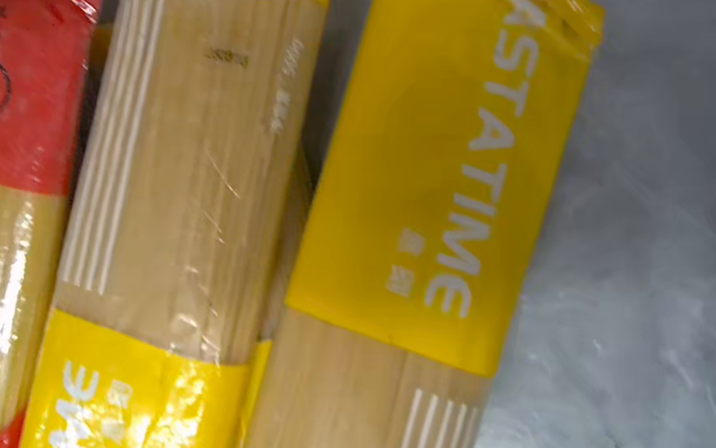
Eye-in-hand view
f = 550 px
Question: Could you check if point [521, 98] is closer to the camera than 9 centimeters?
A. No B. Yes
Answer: A.

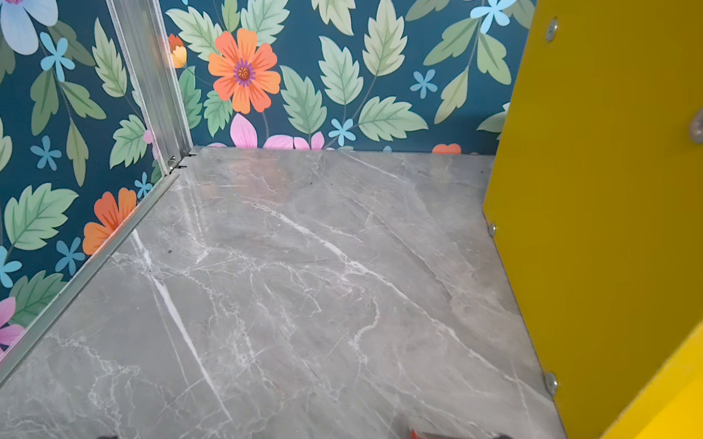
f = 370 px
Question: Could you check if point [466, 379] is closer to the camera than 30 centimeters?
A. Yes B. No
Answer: A.

